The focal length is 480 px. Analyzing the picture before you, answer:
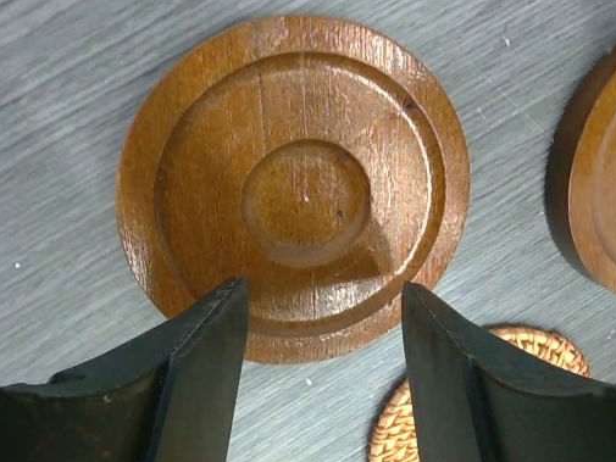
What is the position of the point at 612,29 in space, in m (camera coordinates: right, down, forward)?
(0.106, -0.070, 0.159)

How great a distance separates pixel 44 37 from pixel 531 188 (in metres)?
0.162

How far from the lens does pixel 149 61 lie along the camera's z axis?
0.134 metres

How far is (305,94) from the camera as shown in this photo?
136 mm

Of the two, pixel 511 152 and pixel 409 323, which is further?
pixel 511 152

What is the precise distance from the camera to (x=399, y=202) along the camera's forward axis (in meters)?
0.154

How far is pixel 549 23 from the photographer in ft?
0.505

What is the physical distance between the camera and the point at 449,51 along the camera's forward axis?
15.0cm

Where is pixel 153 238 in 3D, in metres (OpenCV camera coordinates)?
(-0.044, 0.002, 0.139)

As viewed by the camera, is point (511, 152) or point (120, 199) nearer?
point (120, 199)

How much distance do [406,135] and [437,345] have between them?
7.5 cm

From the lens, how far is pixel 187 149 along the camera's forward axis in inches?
5.30

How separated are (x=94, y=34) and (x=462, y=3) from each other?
0.108 m

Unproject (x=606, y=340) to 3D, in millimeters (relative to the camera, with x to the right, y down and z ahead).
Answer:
(135, 49, 207)

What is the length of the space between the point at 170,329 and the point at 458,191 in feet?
0.335

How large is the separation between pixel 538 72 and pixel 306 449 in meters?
0.165

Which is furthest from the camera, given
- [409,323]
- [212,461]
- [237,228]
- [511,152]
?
[511,152]

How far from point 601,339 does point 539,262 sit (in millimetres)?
58

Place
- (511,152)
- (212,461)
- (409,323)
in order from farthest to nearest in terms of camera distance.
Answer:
(511,152), (409,323), (212,461)

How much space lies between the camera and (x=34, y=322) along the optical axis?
151 millimetres

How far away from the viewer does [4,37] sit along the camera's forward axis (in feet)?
0.410

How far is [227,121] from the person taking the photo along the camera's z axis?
13.4 centimetres

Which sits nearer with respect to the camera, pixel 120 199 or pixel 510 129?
pixel 120 199
